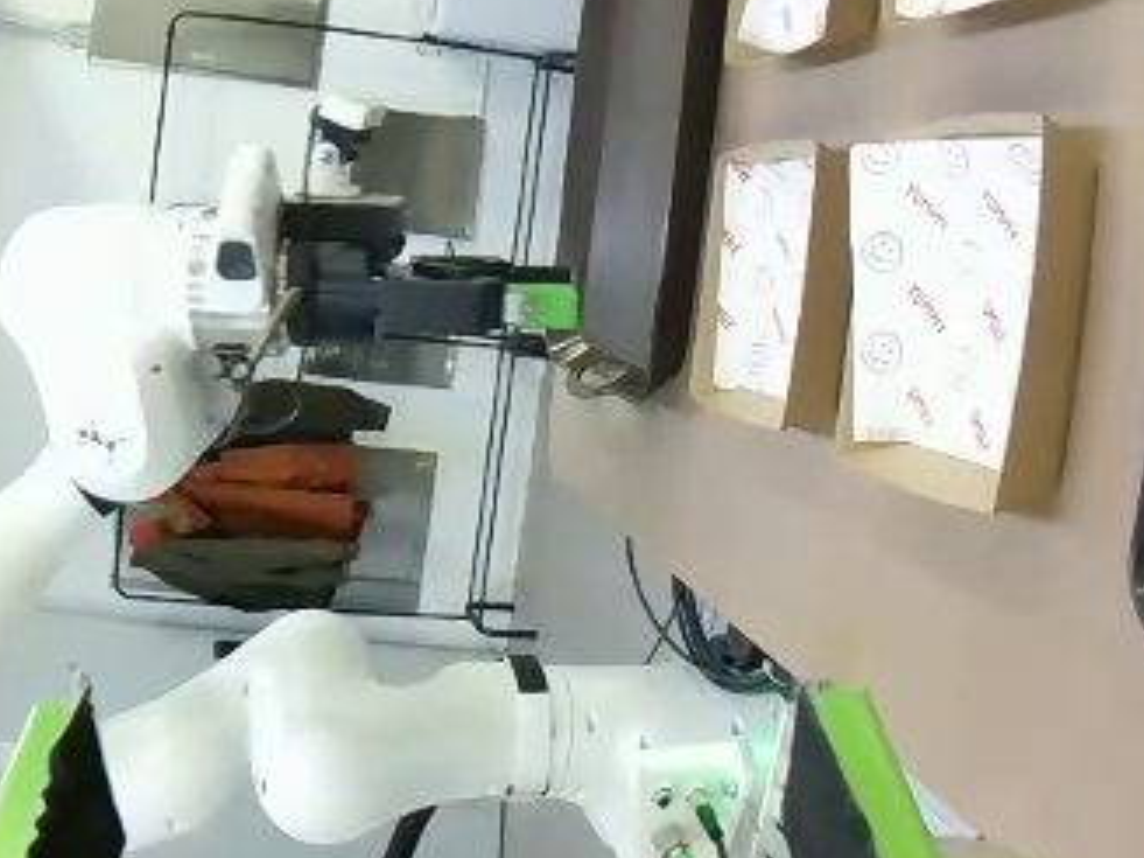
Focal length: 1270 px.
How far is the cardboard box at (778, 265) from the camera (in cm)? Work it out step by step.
Actual size ≈ 14.7 cm
Endpoints: (760, 424), (792, 145)
Size in pixels = √((792 - 760)² + (424 - 145)²) = 281 px
Depth = focal length · actual size / size in pixels = 1270 · 14.7 / 281 = 66.4 cm
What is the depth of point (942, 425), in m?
0.488
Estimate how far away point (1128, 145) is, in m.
0.397
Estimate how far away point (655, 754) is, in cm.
95.0
